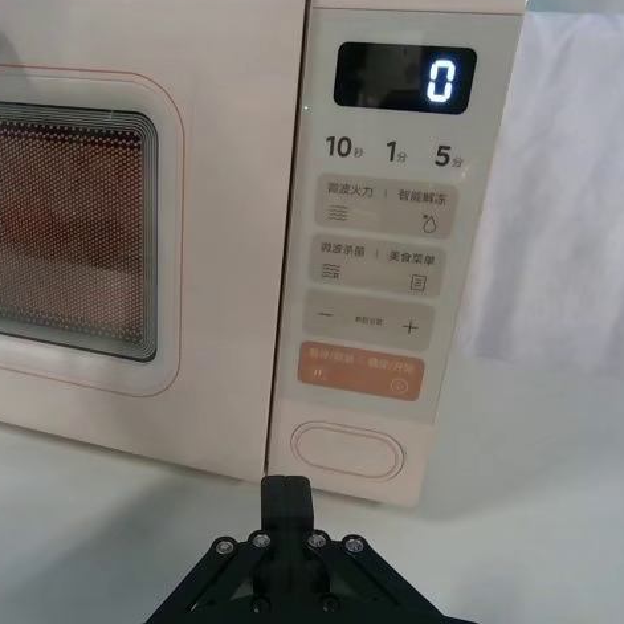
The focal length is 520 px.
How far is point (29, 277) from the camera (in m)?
0.28
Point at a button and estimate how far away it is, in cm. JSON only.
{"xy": [355, 318], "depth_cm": 23.9}
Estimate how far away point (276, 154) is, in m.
0.22
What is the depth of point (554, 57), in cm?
44.8
